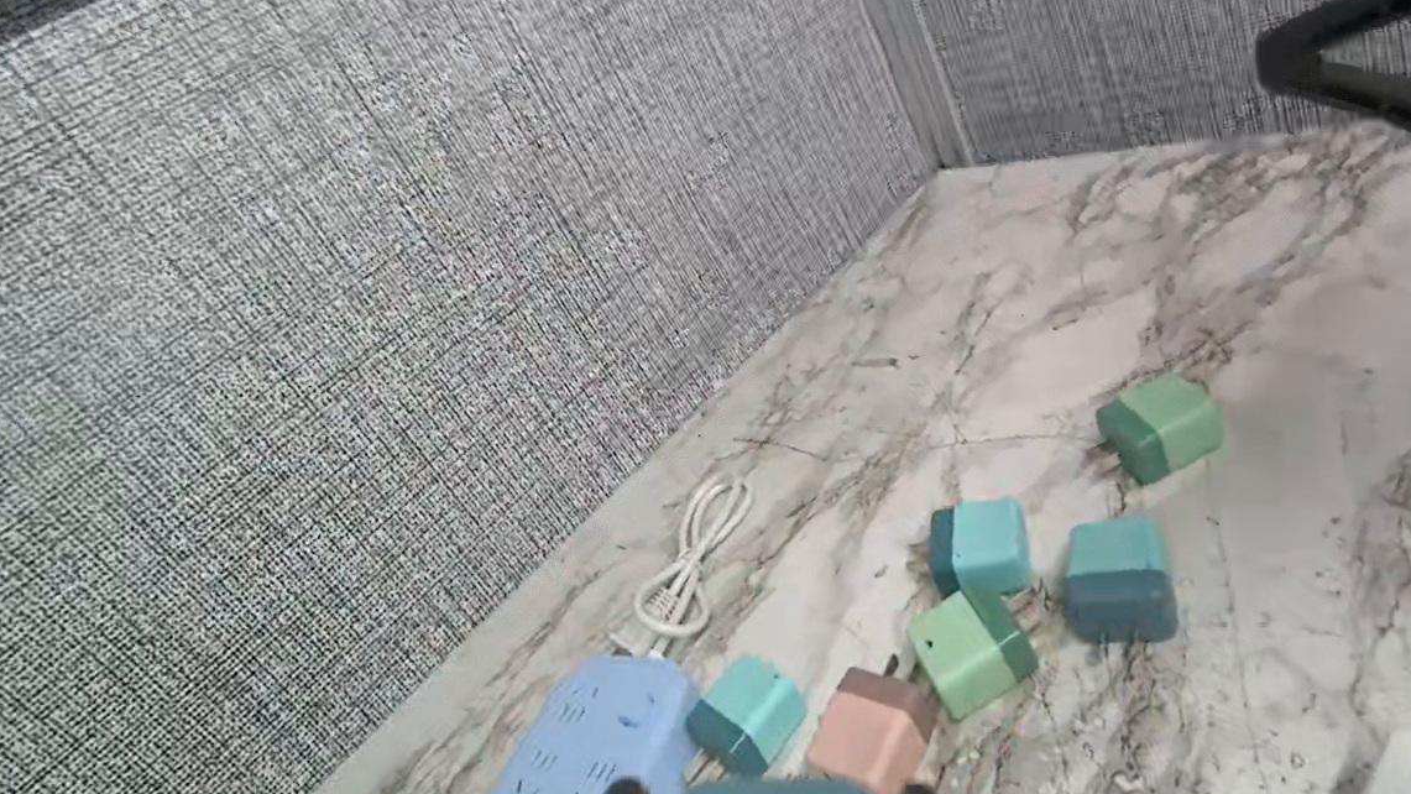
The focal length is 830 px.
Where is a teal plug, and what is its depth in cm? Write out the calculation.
Position in the image: (748, 717)
Opposite edges: (713, 688), (785, 745)
Span in pixels = √((785 − 713)² + (745 − 688)²) = 92 px
Physical span ≈ 4.2 cm
Distance = focal length × physical span / span in pixels = 830 × 4.2 / 92 = 37.9 cm
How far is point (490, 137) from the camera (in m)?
0.642
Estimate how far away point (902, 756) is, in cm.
34.5
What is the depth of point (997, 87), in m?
0.856
